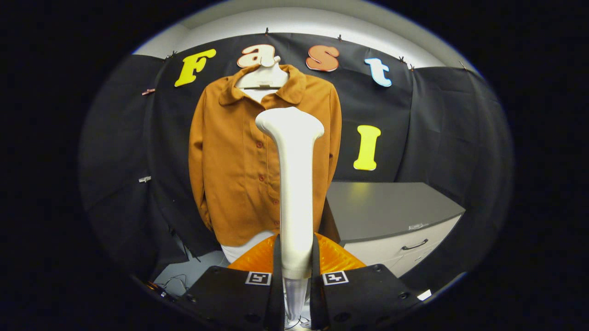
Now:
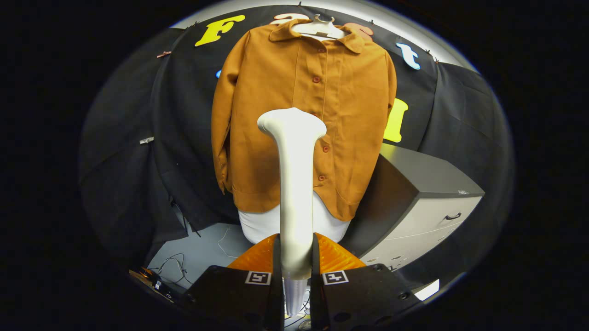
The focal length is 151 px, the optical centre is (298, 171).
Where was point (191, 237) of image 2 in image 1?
[192, 262]
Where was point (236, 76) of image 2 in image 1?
[201, 144]
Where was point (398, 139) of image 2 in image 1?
[373, 167]
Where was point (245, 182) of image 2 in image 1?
[221, 226]
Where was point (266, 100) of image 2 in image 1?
[225, 168]
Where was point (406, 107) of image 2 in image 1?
[378, 133]
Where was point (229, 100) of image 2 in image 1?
[199, 166]
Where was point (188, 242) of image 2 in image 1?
[189, 266]
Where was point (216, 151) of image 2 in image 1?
[198, 203]
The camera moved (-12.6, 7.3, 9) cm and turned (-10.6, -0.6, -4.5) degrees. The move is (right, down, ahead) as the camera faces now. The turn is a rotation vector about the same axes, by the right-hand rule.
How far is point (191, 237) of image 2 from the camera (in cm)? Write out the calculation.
Match in image 1: (192, 262)
Lens distortion: too large to triangulate
Estimated depth ≈ 107.7 cm
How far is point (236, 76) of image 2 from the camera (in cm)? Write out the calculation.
Match in image 1: (201, 144)
Lens distortion: too large to triangulate
Estimated depth ≈ 25.8 cm
